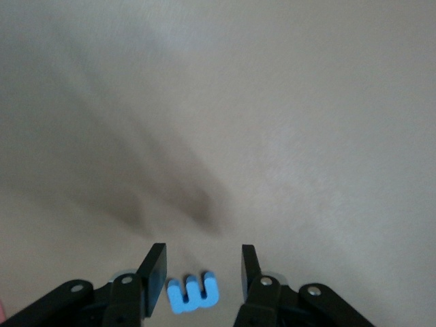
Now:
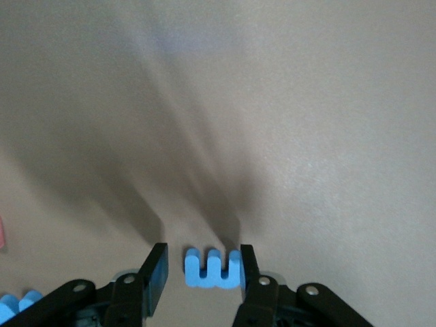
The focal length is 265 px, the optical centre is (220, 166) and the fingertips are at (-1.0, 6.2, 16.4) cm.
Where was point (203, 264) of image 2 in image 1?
[183, 291]
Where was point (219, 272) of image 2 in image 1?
[199, 294]
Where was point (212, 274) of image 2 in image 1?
[193, 297]
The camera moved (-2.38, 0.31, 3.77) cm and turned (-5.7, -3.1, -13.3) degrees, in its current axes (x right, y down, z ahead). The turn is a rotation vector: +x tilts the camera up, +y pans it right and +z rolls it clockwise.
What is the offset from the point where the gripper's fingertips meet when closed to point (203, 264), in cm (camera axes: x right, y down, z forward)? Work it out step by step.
In image 1: (183, 291)
Lens distortion: small
With the camera's turn undone = (183, 291) rotated by (5.7, 3.1, 13.3) degrees = (175, 250)
Parallax in x = 175 - 203 = -28 px
Pixels from centre = 175 - 220 = -45 px
Depth = (focal length * move right - pixels from centre * move ahead) / parallax = (265 * (-2.38) - (-45) * 3.77) / (-28) = (-630.7 - (-169.65)) / (-28) = -461.05 / (-28) = 16.5 cm
Right of the camera = (x - centre x) * depth / focal length = (203 - 220) * 16.5 / 265 = -1.1 cm
Down from the camera = (y - centre y) * depth / focal length = (264 - 166) * 16.5 / 265 = 6.1 cm
Offset = (right, down, depth) - fingertips = (-1.1, 6.1, 16.5) - (-1.0, 6.2, 16.4) = (-0.1, -0.1, 0.1) cm
Between the fingers? yes
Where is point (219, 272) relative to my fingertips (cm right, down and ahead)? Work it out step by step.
In image 1: (199, 294)
Lens distortion: small
With the camera's turn undone = (199, 294) rotated by (5.7, 3.1, 13.3) degrees = (189, 256)
Parallax in x = 189 - 219 = -30 px
Pixels from centre = 189 - 220 = -31 px
Depth = (focal length * move right - pixels from centre * move ahead) / parallax = (265 * (-2.38) - (-31) * 3.77) / (-30) = (-630.7 - (-116.87)) / (-30) = -513.83 / (-30) = 17.1 cm
Right of the camera = (x - centre x) * depth / focal length = (219 - 220) * 17.1 / 265 = -0.1 cm
Down from the camera = (y - centre y) * depth / focal length = (272 - 166) * 17.1 / 265 = 6.8 cm
Offset = (right, down, depth) - fingertips = (-0.1, 6.8, 17.1) - (-1.0, 6.2, 16.4) = (0.9, 0.6, 0.7) cm
Between the fingers? maybe
